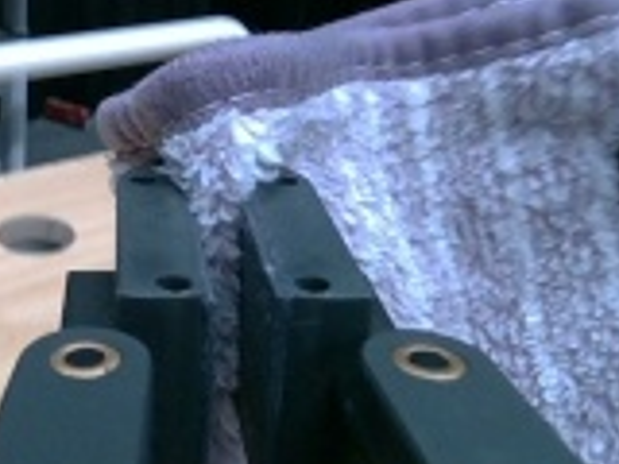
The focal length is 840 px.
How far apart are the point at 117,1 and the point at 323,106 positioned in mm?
2365

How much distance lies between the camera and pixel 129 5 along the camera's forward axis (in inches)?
93.23

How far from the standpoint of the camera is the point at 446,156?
13.8 cm

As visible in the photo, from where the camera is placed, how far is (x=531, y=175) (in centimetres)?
15.3

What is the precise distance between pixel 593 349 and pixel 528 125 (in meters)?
0.039

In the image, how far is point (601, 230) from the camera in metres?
0.156

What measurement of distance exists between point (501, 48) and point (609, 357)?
55mm

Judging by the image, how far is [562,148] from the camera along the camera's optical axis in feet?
0.506

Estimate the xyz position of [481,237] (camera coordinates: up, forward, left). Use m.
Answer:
(-0.001, 0.141, -0.026)

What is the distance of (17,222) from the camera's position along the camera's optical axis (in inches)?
20.12

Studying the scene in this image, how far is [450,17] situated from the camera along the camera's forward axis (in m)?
0.146

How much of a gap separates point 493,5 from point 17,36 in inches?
69.11

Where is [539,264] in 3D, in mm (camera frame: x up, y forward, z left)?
(-5, 152, -37)

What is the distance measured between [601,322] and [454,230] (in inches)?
1.36

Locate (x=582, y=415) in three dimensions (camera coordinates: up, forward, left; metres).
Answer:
(-0.030, 0.152, -0.043)

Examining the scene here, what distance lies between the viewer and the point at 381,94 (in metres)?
0.137

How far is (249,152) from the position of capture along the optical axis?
0.108 meters

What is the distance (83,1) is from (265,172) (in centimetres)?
233.1
